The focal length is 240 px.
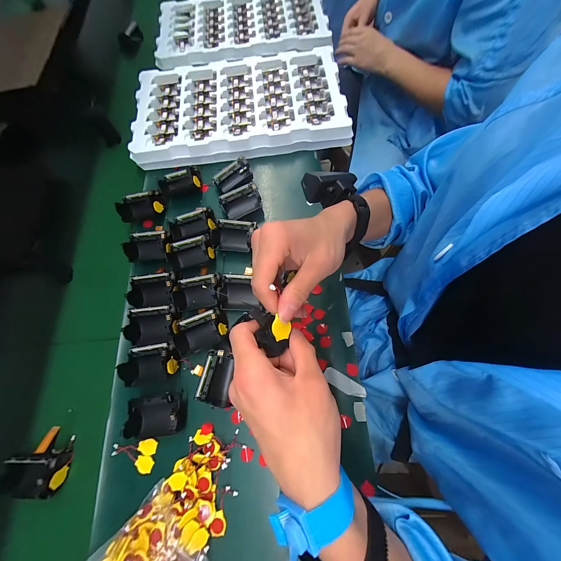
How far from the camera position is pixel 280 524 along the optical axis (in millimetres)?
156

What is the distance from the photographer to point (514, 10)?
1.215 feet

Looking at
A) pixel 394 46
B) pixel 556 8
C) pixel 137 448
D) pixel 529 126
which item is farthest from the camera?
pixel 394 46

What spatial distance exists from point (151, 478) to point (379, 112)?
3.103 ft

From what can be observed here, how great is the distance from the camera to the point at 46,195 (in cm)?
56.1

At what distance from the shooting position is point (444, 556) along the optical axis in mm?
177

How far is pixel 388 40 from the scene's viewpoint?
1.760ft

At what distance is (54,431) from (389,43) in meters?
0.957

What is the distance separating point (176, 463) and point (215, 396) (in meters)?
0.092

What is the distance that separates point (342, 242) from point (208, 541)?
37.8 cm

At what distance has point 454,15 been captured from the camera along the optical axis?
16.90 inches

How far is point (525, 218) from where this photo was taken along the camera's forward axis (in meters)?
0.176

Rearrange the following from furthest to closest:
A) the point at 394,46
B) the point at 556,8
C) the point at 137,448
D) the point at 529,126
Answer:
the point at 394,46
the point at 556,8
the point at 137,448
the point at 529,126

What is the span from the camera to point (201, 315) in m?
0.363

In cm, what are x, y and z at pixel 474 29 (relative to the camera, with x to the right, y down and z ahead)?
(33.4, -43.2, 41.6)

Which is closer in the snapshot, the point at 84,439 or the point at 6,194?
the point at 84,439

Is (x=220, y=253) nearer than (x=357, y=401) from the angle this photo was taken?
No

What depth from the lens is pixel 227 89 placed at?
518 millimetres

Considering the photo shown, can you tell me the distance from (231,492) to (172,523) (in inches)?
2.73

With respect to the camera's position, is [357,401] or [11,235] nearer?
[357,401]

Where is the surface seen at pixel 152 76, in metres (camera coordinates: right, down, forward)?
(-0.286, -0.456, 0.541)

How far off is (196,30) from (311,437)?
0.925 metres

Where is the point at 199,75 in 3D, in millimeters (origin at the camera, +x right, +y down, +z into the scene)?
(-179, -455, 537)
